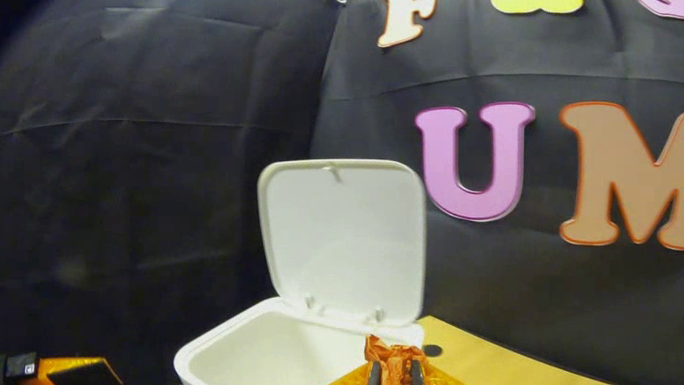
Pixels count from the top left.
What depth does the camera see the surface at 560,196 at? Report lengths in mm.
The range from the camera to the surface at 560,196 is 517 mm.
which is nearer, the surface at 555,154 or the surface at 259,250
For the surface at 555,154 versus the surface at 259,250, closer to the camera is the surface at 555,154.
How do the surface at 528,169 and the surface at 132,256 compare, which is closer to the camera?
Of the two, the surface at 528,169 and the surface at 132,256, the one nearest the camera is the surface at 528,169.
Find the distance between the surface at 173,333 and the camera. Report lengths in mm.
The camera is separated from the surface at 173,333 by 1081 mm.
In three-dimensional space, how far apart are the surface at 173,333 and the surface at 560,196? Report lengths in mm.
distance from the surface at 173,333 to the surface at 560,196 is roughly 1495 mm
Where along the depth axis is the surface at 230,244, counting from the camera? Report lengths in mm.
Looking through the camera, the surface at 230,244 is about 1070 mm away.
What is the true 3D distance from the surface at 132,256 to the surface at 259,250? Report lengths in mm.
A string stretched from the surface at 132,256 to the surface at 259,250 would measure 544 mm.
